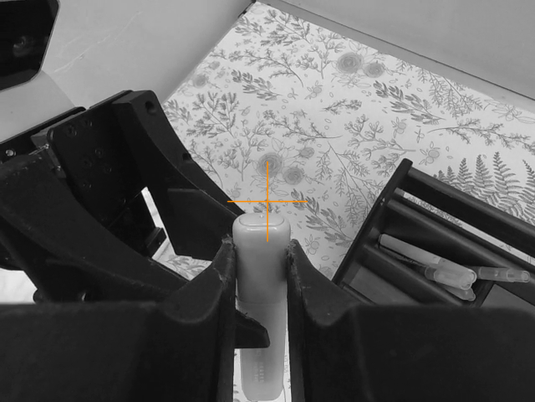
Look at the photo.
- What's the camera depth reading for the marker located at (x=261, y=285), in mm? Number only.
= 141
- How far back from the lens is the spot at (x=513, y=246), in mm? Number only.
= 277
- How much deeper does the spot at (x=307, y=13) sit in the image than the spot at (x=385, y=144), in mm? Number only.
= 122
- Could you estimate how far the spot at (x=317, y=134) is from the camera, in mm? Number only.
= 478
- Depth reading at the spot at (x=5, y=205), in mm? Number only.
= 103
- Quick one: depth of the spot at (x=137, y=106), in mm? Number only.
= 161
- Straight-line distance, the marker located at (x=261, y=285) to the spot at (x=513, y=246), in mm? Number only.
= 252
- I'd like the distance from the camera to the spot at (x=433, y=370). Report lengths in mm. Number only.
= 30
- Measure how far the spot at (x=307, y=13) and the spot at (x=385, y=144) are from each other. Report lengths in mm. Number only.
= 293
